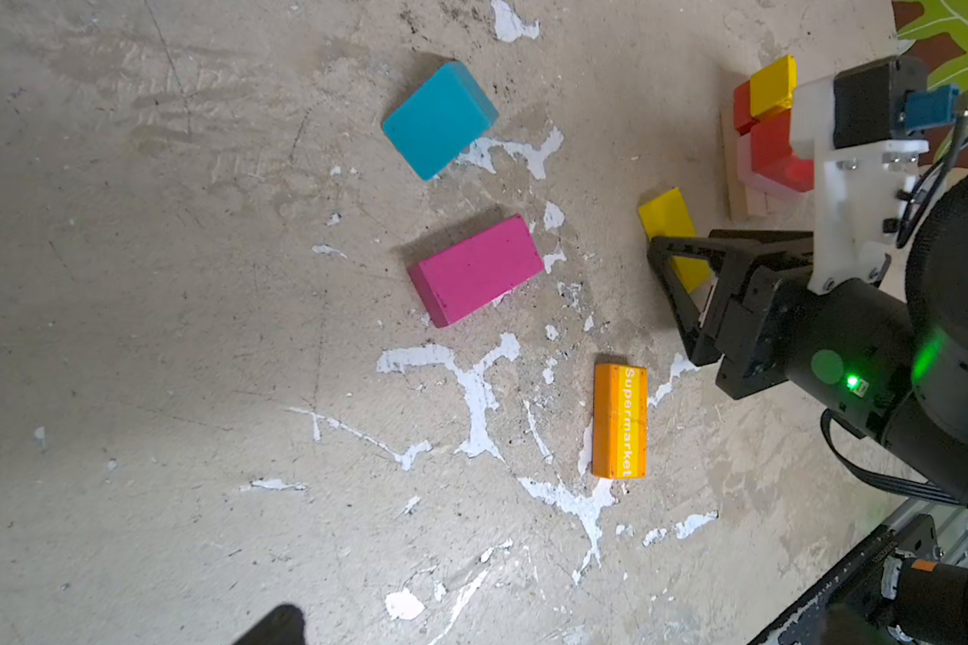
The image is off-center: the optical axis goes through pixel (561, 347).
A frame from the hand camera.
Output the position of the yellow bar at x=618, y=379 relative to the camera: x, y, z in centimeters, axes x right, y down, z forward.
3.1, 1.7, 28.5
